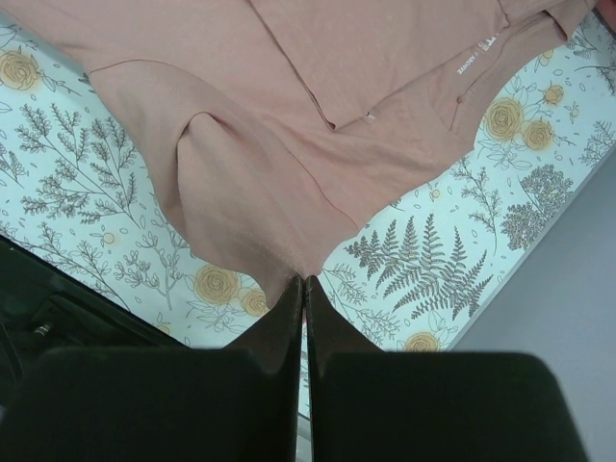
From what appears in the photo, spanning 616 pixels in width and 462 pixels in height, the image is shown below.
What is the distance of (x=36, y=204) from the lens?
0.30 metres

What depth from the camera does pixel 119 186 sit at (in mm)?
305

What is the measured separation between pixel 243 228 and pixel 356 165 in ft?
0.60

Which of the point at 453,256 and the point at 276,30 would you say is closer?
the point at 276,30

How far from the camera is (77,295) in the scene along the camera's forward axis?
317 mm

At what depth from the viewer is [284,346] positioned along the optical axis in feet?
0.26

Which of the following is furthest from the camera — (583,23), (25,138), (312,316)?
(583,23)

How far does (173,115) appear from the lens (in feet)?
0.72

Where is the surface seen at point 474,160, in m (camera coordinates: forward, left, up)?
(0.354, -0.157, 0.071)

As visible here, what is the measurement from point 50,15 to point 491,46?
0.35m

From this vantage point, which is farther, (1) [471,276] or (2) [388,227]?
(1) [471,276]

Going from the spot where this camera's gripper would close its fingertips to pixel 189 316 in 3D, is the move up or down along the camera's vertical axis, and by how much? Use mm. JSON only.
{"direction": "down", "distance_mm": 53}

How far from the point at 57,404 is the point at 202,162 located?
0.585 ft

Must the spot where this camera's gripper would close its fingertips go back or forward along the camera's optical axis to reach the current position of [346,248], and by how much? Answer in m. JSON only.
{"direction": "forward", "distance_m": 0.200}

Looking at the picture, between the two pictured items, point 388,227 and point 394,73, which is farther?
point 388,227

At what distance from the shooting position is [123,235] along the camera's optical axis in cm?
31.4

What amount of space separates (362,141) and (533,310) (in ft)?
0.76

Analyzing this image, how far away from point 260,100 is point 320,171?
7.7 centimetres

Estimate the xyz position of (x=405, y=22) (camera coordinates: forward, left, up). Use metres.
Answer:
(0.316, -0.082, 0.179)

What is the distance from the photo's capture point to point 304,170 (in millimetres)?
321

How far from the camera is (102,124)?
0.964 feet

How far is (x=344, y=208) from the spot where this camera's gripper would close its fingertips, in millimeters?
194

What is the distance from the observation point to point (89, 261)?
31.3 centimetres

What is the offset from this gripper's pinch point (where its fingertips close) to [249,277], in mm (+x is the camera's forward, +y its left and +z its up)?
(191, 51, -19)

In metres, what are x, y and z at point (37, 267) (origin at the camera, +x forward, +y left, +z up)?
(0.308, 0.223, -0.026)

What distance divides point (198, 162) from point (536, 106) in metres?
0.32

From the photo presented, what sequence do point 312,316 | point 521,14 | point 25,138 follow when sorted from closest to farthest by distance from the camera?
point 312,316, point 25,138, point 521,14
